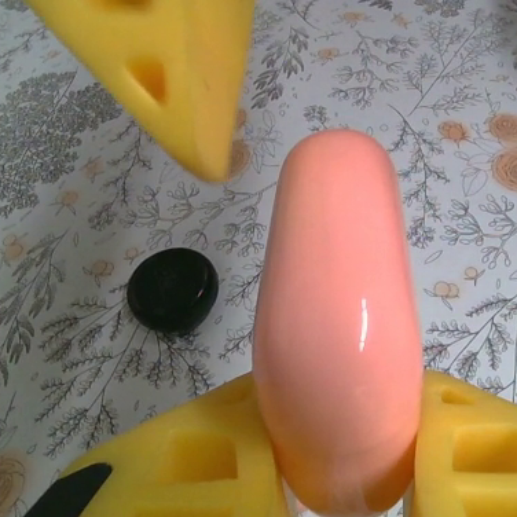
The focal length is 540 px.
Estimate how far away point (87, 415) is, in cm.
26.4
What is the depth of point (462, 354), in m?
0.27
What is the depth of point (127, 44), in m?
0.07
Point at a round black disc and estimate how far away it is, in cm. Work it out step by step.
Pixel: (173, 285)
Opposite edges: (152, 329), (192, 251)
Size in pixels = sqrt((192 - 152)**2 + (329 - 251)**2) = 88 px
Real size ~ 4.7 cm
Depth = focal length * real size / size in pixels = 540 * 4.7 / 88 = 28.8 cm
